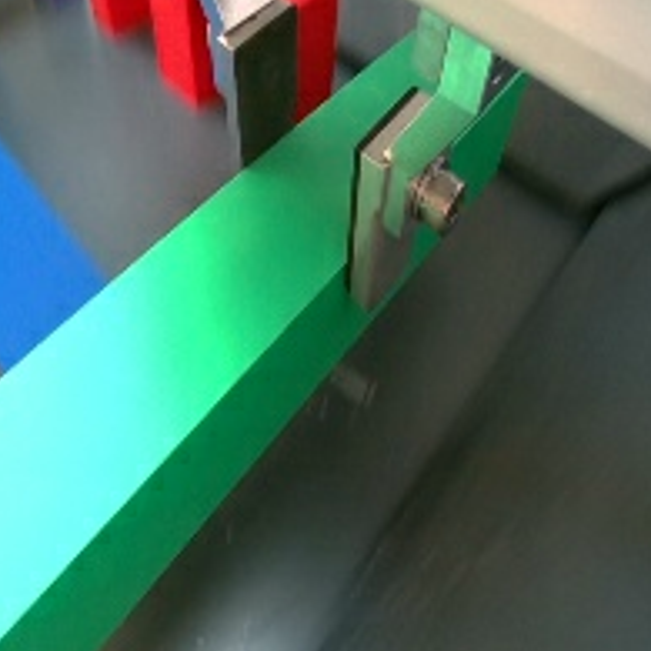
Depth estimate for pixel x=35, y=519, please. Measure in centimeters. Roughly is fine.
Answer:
About 10 cm
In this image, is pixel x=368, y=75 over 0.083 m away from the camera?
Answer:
Yep
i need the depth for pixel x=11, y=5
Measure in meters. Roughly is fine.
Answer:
About 0.30 m
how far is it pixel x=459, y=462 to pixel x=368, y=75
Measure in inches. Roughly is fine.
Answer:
About 4 in
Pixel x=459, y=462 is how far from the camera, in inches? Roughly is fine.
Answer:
About 7 in
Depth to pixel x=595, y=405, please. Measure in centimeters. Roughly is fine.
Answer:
About 16 cm
